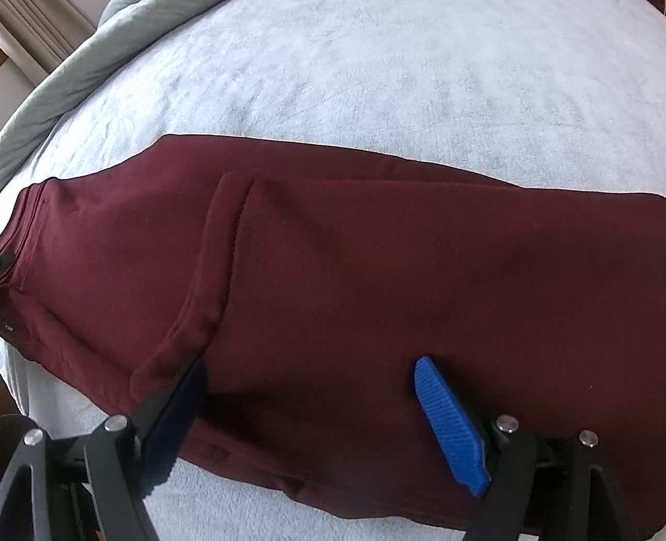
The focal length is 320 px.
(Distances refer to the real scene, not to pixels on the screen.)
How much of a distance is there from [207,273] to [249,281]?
0.025m

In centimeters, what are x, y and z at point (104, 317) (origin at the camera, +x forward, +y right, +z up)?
(17.1, -15.2, -3.1)

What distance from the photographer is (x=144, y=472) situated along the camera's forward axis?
57 mm

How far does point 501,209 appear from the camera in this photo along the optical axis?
137mm

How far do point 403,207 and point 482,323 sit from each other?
65mm

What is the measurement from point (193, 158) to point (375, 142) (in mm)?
131

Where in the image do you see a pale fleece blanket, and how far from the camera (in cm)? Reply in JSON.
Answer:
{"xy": [413, 70], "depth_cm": 23.6}

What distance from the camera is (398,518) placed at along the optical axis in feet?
0.376

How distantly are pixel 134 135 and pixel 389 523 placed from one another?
434mm

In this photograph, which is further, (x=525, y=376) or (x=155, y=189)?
(x=155, y=189)

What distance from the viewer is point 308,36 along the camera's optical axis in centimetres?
32.4

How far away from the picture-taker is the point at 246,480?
125 millimetres

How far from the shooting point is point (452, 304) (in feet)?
0.424

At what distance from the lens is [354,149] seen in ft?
0.588

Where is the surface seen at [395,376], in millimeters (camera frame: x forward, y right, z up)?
(125, 26, -43)

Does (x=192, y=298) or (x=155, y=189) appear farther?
(x=155, y=189)

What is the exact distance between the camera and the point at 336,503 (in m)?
0.110

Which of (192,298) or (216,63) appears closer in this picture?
(192,298)
